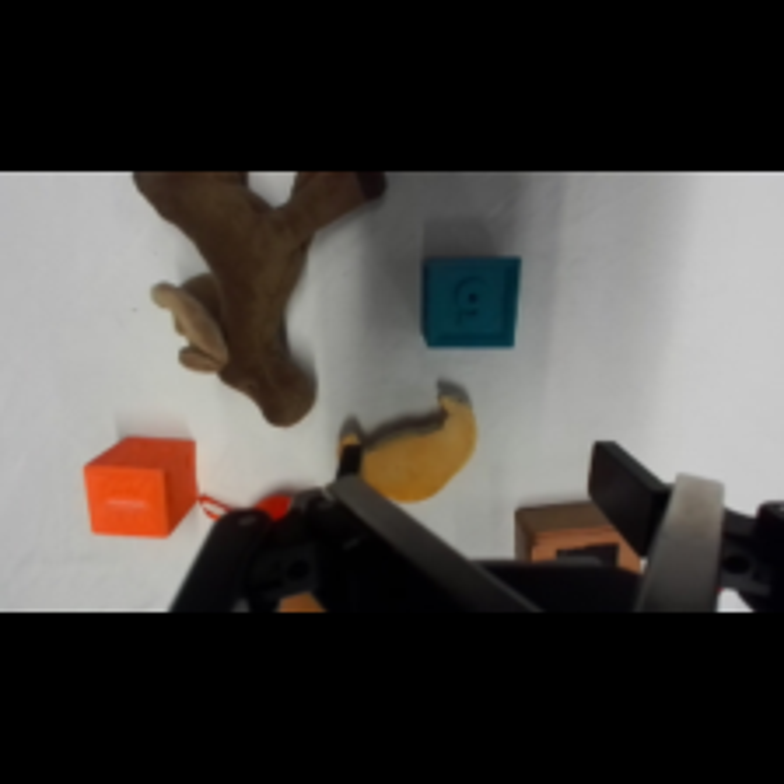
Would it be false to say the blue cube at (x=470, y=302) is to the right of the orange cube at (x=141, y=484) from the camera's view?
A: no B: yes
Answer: A: no
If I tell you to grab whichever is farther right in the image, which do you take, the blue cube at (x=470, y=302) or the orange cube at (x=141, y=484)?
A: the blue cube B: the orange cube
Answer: A: the blue cube
